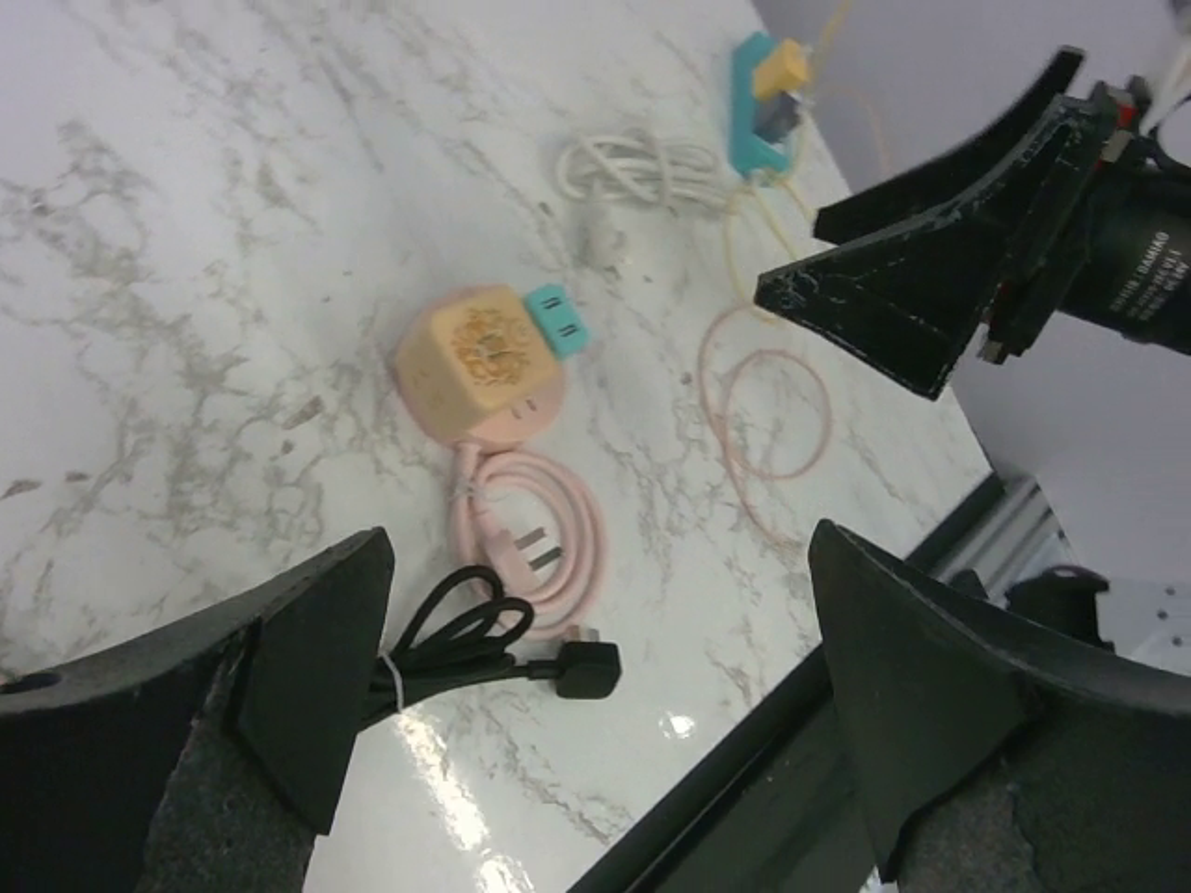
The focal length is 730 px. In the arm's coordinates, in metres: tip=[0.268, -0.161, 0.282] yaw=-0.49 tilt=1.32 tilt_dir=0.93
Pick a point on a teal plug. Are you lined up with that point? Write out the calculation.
Teal plug: at (555, 317)
Where the gripper would land if lowered vertically: (322, 668)
Error right in the picture ≈ 0.085 m
Error up in the picture ≈ 0.188 m
Picture right, in the arm's axes = (cos(yaw), sin(yaw)) = (cos(-0.49), sin(-0.49)) = (0.882, -0.471)
Picture up, in the arm's axes = (-sin(yaw), cos(yaw)) = (0.471, 0.882)
Move = error right · picture right + error up · picture up = 0.085 · (0.882, -0.471) + 0.188 · (0.471, 0.882) = (0.164, 0.126) m
Goal = tip + move = (0.268, -0.161) + (0.164, 0.126) = (0.432, -0.035) m
Distance to move = √(0.164² + 0.126²) = 0.207 m
Lined up (within 0.02 m)? 0.207 ≥ 0.02, so no
